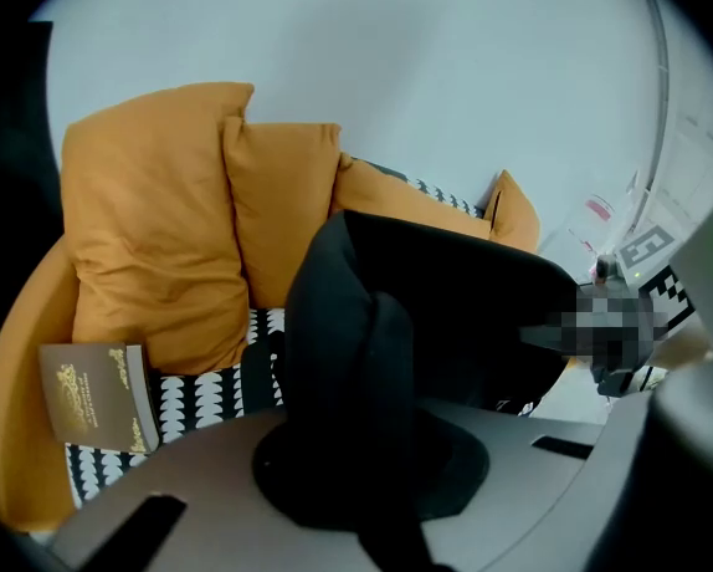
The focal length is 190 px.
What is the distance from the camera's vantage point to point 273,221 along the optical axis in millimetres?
284

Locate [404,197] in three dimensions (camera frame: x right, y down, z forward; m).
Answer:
(0.092, -0.175, 0.344)

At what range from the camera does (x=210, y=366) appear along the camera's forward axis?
0.251 meters

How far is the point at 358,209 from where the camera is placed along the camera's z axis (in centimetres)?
32.6

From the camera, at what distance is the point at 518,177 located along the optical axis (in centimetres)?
52.4

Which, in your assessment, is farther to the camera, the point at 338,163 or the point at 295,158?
the point at 338,163

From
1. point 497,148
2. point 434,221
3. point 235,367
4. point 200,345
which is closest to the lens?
point 200,345

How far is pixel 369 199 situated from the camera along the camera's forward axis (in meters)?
0.322

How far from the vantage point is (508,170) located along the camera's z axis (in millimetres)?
500

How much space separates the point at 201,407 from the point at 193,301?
0.167 metres

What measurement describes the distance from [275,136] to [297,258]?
20.3cm

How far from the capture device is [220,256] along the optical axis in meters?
0.267

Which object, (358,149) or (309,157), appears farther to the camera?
(358,149)

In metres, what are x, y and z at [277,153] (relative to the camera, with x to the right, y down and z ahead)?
(-0.117, -0.199, 0.240)

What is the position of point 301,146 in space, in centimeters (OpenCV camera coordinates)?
(-8.5, -21.7, 24.9)

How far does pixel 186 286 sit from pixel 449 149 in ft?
2.169

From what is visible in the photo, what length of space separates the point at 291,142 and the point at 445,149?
1.354 feet

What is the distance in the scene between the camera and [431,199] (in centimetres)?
39.2

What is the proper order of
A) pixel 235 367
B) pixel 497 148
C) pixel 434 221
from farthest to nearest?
pixel 497 148
pixel 434 221
pixel 235 367

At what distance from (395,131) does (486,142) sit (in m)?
0.301

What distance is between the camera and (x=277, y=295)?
363mm

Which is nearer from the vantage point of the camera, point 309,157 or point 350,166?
point 309,157

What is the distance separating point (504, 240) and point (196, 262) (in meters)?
0.803
